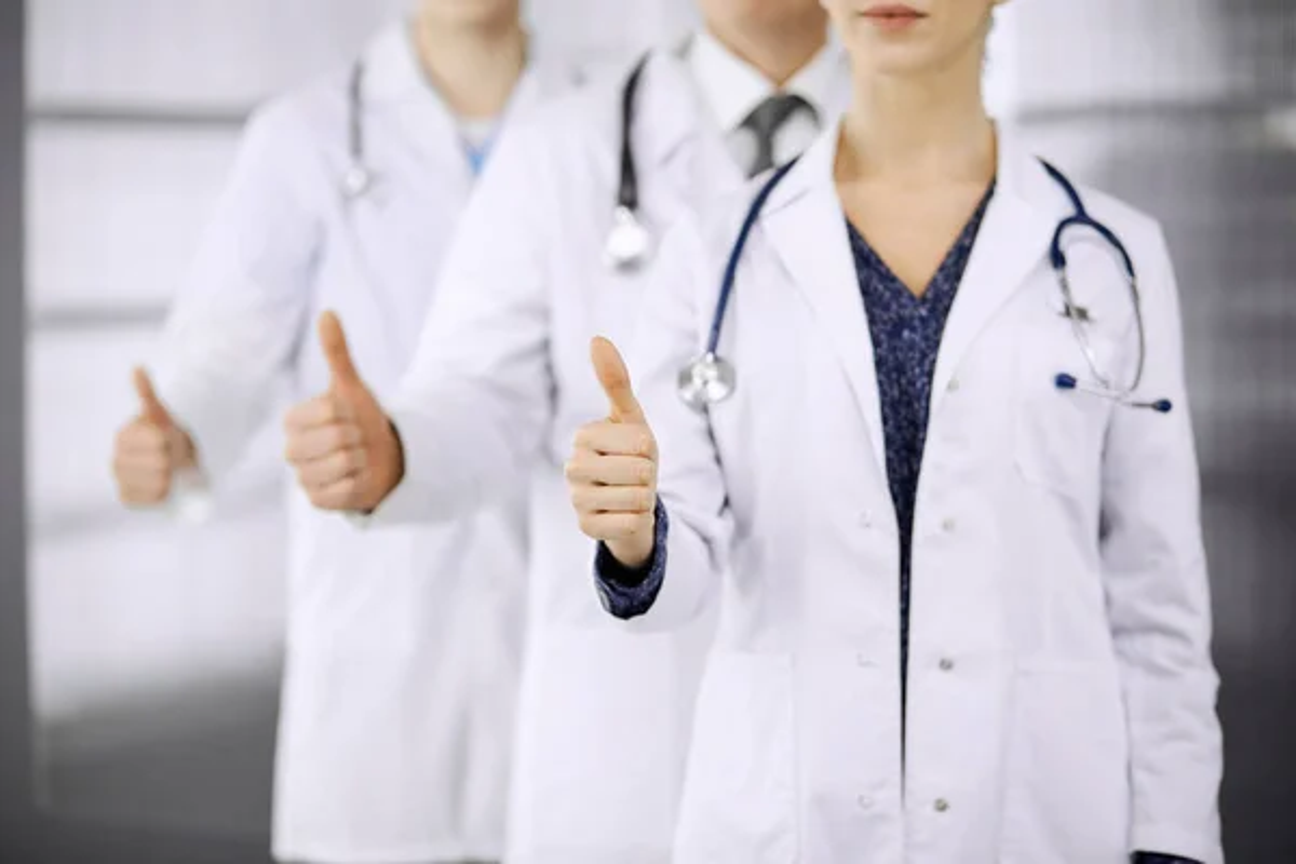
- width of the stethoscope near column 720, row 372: 17.4 centimeters
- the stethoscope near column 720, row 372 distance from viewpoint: 197.3 centimeters
